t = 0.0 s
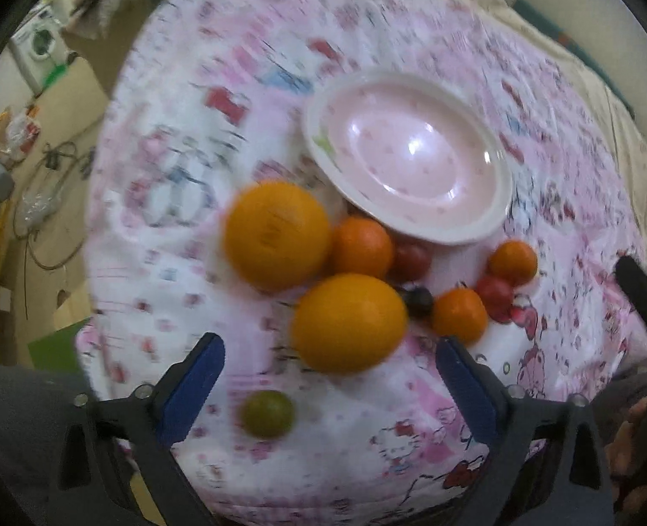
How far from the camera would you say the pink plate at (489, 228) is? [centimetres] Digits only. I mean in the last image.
17.1
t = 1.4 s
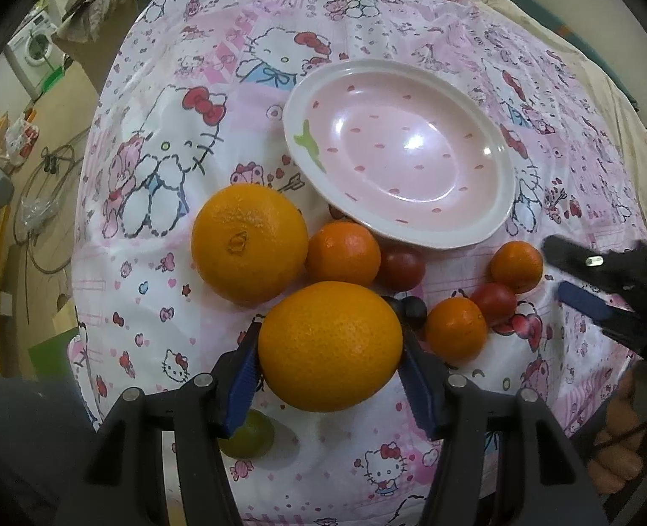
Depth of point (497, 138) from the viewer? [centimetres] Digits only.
18.6
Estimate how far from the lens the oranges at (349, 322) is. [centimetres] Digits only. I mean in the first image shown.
11.6
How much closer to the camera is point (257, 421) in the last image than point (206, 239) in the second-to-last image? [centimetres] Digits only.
4.2
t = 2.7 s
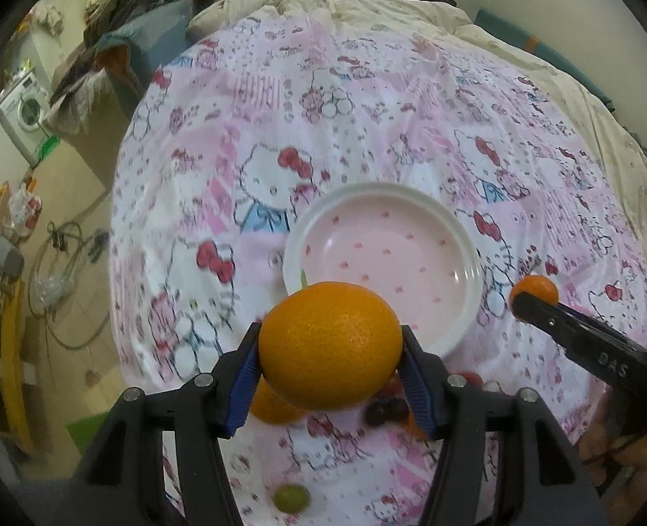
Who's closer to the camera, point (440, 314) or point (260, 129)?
point (440, 314)
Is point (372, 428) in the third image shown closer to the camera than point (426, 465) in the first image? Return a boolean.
false
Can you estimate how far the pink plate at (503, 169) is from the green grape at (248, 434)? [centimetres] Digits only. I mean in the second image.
26.9
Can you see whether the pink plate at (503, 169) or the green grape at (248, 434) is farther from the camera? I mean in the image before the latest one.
pink plate
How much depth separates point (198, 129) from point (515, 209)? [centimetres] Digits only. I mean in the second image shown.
3.7
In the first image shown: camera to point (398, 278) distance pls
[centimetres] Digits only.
17.5
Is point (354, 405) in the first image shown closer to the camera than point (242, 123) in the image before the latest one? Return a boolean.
true
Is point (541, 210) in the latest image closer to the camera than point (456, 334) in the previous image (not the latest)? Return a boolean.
false
